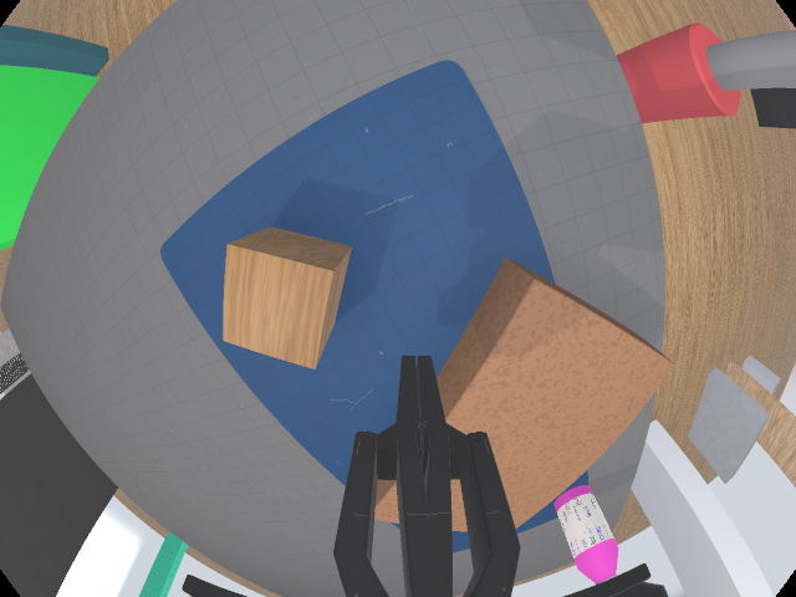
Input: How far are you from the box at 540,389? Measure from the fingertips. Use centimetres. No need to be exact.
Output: about 8 centimetres
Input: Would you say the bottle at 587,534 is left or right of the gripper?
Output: right
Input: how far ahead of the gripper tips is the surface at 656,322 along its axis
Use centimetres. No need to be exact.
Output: about 5 centimetres
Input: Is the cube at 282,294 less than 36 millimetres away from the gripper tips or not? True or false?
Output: false
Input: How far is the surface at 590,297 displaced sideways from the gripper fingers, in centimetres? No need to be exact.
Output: 13 centimetres to the right
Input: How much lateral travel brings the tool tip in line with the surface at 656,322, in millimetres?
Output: 223 millimetres to the right
